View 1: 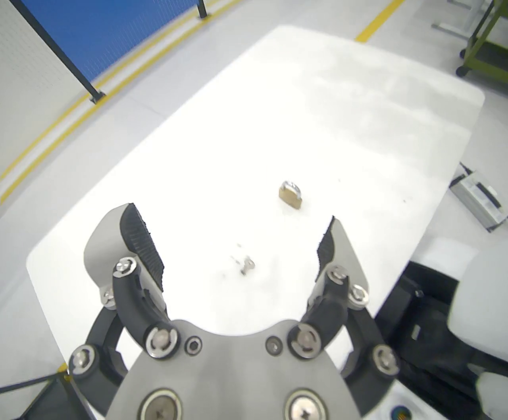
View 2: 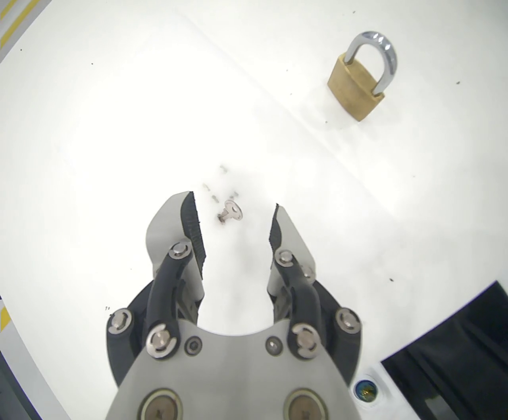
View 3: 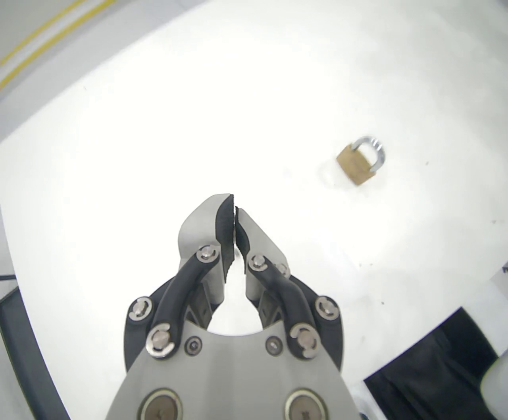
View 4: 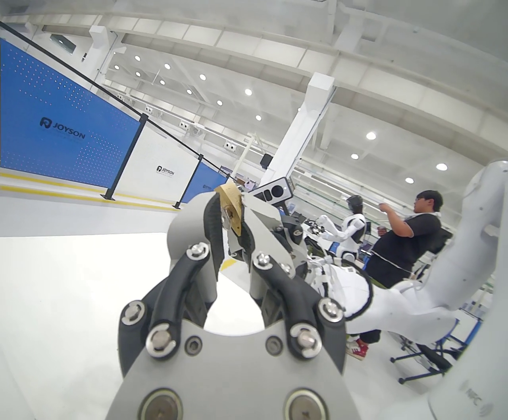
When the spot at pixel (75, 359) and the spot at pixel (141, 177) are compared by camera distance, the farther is the spot at pixel (141, 177).
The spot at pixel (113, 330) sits thirty centimetres from the camera.
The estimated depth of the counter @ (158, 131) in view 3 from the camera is twenty-seven centimetres.
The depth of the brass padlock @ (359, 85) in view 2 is thirteen centimetres.
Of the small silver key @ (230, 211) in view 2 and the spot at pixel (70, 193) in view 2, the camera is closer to the small silver key @ (230, 211) in view 2.
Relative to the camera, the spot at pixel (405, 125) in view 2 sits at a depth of sixteen centimetres.
